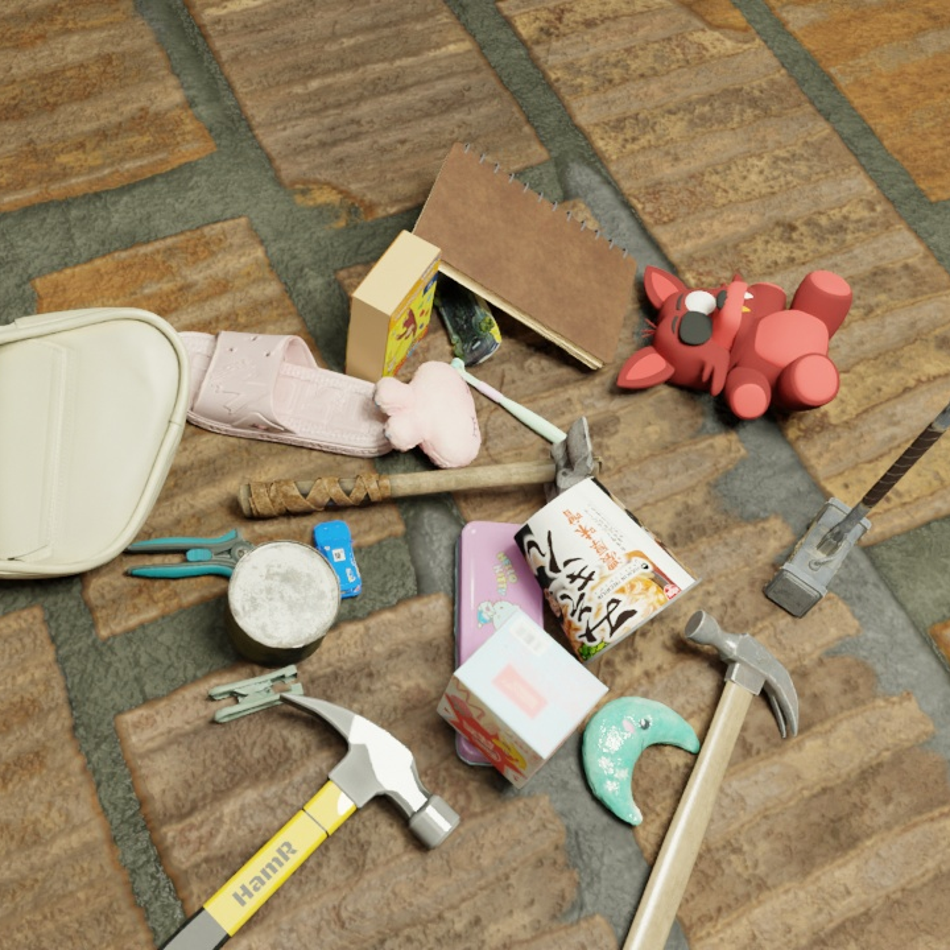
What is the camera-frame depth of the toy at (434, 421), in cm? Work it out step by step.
Edge pixels: (374, 402), (474, 402)
Real size across the view ~ 9.1 cm
Apparent size = 474 - 374 = 100 px
Focal length ~ 1210 px
Distance = focal length * real size / apparent size = 1210 * 9.1 / 100 = 110.1 cm
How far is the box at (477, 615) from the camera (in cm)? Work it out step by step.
Edge pixels: (489, 522), (489, 766)
Real size across the view ~ 20.7 cm
Apparent size = 766 - 522 = 244 px
Distance = focal length * real size / apparent size = 1210 * 20.7 / 244 = 102.7 cm
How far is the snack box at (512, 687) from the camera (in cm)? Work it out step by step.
Edge pixels: (563, 647), (474, 746)
Real size across the view ~ 10.3 cm
Apparent size = sqrt((563 - 474)**2 + (746 - 647)**2) = 133 px
Distance = focal length * real size / apparent size = 1210 * 10.3 / 133 = 93.7 cm
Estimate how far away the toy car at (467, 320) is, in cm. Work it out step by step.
Edge pixels: (441, 274), (478, 365)
Real size across the view ~ 9.6 cm
Apparent size = sqrt((478 - 441)**2 + (365 - 274)**2) = 98 px
Distance = focal length * real size / apparent size = 1210 * 9.6 / 98 = 118.5 cm
